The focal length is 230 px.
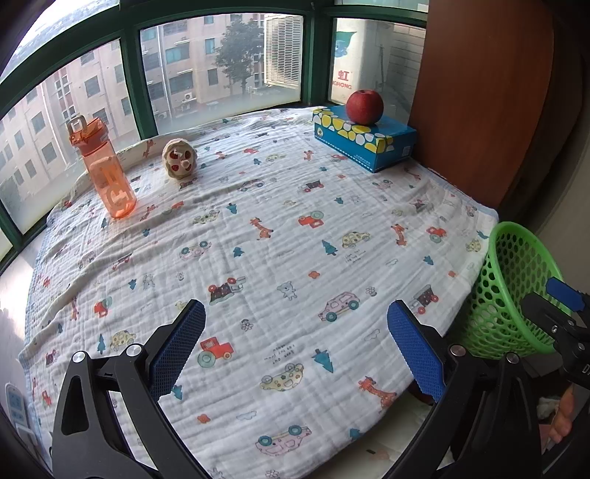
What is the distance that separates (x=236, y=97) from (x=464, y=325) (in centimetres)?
87.3

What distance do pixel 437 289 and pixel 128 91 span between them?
2.634 feet

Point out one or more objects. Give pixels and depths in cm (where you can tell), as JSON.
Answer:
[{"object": "small round plush toy", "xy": [179, 158], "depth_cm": 41.0}, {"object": "blue tissue box", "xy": [363, 142], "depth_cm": 43.2}, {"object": "blanket", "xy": [277, 240], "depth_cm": 34.0}, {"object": "wooden panel", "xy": [479, 92]}, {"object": "red apple", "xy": [364, 107], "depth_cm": 41.0}, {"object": "orange water bottle", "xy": [107, 170]}]

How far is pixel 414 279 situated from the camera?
0.936ft

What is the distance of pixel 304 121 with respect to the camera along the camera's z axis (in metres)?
0.660

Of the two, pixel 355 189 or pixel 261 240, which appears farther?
pixel 355 189

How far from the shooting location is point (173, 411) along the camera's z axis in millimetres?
169

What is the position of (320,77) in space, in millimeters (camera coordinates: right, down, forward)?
(91, -619, 712)

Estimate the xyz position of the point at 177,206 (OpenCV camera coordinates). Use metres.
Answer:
(-0.222, -0.058, 0.380)

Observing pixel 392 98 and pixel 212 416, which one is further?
pixel 392 98

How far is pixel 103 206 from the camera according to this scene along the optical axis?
15.50 inches

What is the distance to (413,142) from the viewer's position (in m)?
0.471

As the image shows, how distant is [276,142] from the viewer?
56.1cm

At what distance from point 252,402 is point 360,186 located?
402 mm

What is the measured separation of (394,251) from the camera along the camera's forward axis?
323mm

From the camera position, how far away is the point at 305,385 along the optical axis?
201mm

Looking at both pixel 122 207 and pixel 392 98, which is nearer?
pixel 122 207

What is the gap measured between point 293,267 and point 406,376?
0.203 metres
